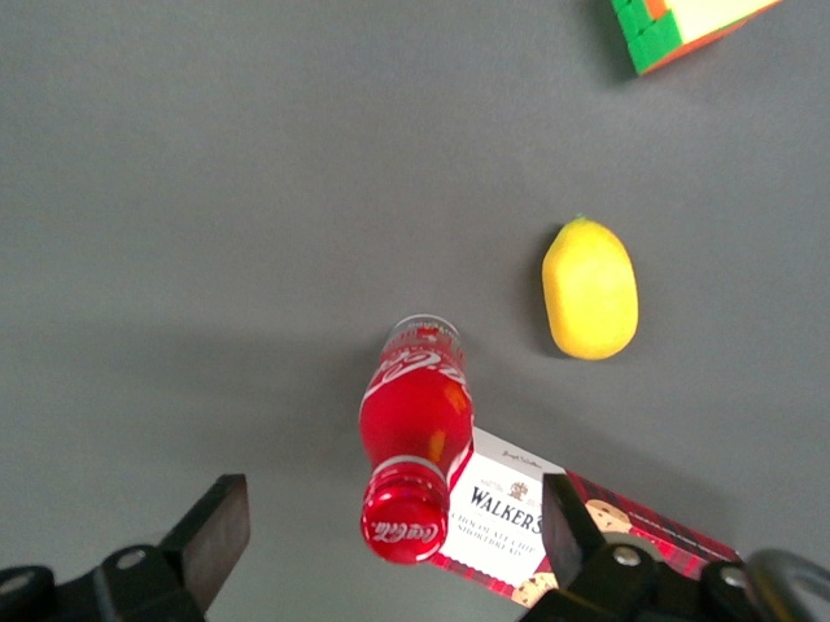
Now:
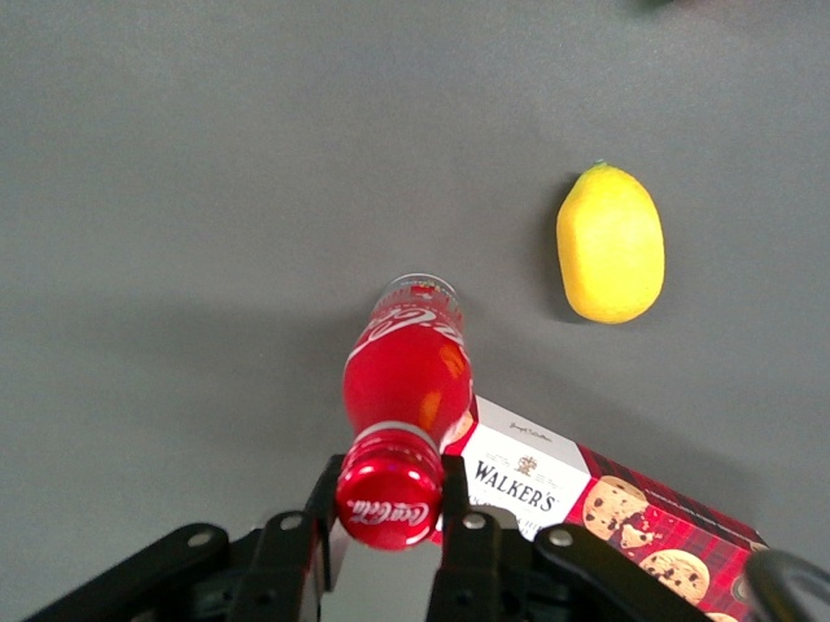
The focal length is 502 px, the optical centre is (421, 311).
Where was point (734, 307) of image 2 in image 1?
[706, 343]
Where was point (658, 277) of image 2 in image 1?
[632, 319]
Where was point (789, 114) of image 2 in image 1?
[746, 172]
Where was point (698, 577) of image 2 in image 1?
hidden
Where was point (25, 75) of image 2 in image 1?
[67, 141]
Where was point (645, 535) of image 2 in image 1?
hidden
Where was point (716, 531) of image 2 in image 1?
[695, 551]
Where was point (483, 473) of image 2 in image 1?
[478, 498]
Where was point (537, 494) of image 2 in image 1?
[529, 517]
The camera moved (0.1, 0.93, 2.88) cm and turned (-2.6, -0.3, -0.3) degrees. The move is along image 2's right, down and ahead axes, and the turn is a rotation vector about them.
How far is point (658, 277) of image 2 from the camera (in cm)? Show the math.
In image 1: (632, 319)
Lens distortion: small
Corrected for the turn = (632, 319) rotated by (2.6, 0.3, 0.3) degrees = (635, 297)
Disparity in x = 635 - 658 = -23 px
Pixels from centre = 635 - 421 = 214 px
Depth = (focal length · move right - pixels from centre · move ahead) / disparity = (502 · 0.1 - 214 · 2.88) / (-23) = (50.2 - 616.32) / (-23) = -566.12 / (-23) = 24.6 cm
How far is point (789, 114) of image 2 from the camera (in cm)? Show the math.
In image 1: (746, 172)
Lens distortion: small
Corrected for the turn = (746, 172) rotated by (2.6, 0.3, 0.3) degrees = (755, 148)
Disparity in x = 755 - 789 = -34 px
Pixels from centre = 755 - 421 = 334 px
Depth = (focal length · move right - pixels from centre · move ahead) / disparity = (502 · 0.1 - 334 · 2.88) / (-34) = (50.2 - 961.92) / (-34) = -911.72 / (-34) = 26.8 cm
